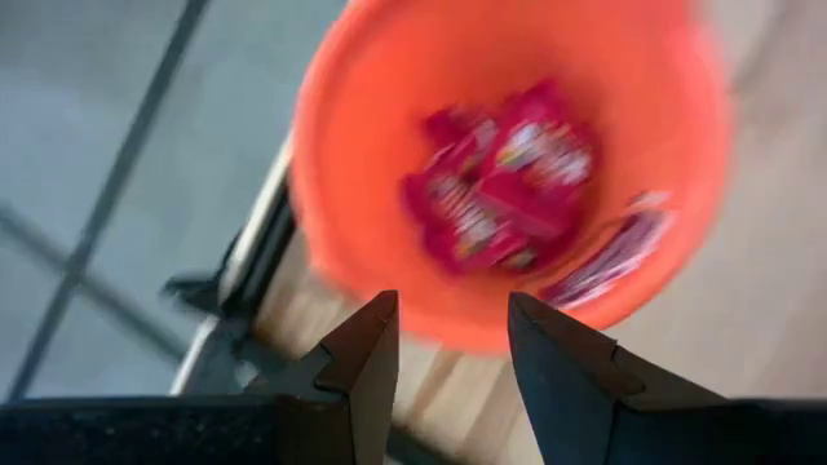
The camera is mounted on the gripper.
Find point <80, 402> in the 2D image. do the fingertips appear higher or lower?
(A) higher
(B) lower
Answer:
(A)
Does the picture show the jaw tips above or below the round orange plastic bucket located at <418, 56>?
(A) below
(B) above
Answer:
(A)
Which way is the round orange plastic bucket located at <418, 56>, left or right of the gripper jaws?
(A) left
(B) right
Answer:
(A)
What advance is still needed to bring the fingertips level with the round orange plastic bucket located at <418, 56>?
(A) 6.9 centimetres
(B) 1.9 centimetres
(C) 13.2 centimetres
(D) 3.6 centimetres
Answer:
(C)
